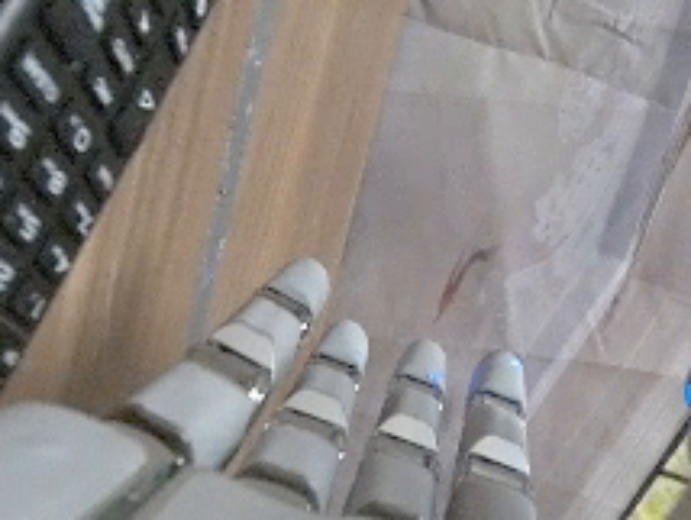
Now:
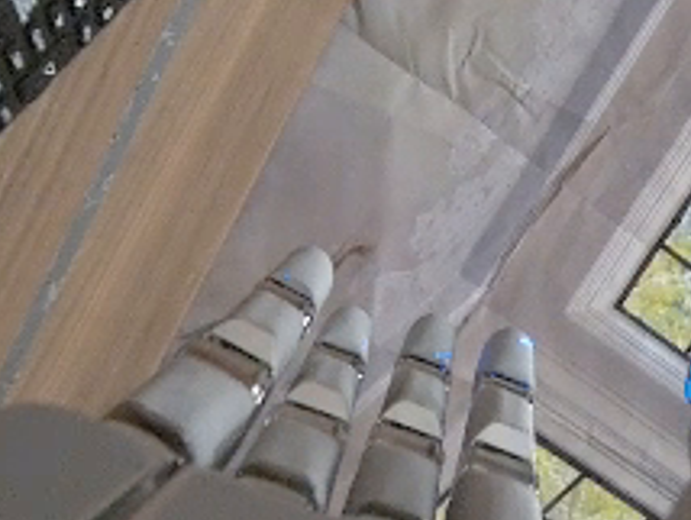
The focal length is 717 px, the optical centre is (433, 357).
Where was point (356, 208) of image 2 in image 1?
[466, 210]
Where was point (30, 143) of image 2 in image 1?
[133, 220]
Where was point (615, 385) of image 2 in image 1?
out of view
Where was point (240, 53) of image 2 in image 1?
[324, 63]
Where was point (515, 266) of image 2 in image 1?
[660, 225]
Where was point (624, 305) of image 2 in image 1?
out of view
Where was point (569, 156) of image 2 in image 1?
out of view
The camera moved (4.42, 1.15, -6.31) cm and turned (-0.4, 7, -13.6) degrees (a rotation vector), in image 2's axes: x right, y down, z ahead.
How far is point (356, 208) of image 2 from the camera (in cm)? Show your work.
Match in image 1: (466, 210)
Lens distortion: small, but non-square pixels can throw off triangulation
Depth ≈ 55.7 cm
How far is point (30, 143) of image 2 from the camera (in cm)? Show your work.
Match in image 1: (133, 220)
Lens distortion: small, but non-square pixels can throw off triangulation
Depth ≈ 24.2 cm
